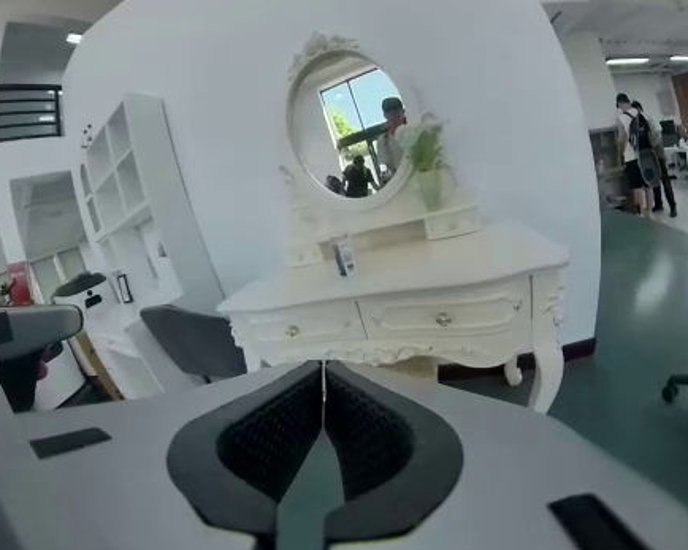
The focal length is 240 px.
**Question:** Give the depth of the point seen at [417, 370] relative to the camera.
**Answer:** around 0.790 meters

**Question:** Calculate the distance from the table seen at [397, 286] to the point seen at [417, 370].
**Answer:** around 0.405 meters

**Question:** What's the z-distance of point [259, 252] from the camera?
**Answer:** around 1.147 meters

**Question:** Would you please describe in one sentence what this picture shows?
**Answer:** A wide-angle view past a dark gripper shows an ornate cream dressing table with an oval mirror against a white wall, with white shelves and a grey chair to the left and people standing in the background on the right.

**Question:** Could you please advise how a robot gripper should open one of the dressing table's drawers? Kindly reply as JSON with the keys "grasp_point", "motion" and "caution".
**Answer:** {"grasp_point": "the small knob on the drawer front", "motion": "grip the knob gently and pull it straight outwards, slowly", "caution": "avoid jolting the table, as there are items standing on top of it"}

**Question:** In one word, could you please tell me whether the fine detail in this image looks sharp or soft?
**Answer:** Soft

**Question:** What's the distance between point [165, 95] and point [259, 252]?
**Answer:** around 1.119 meters

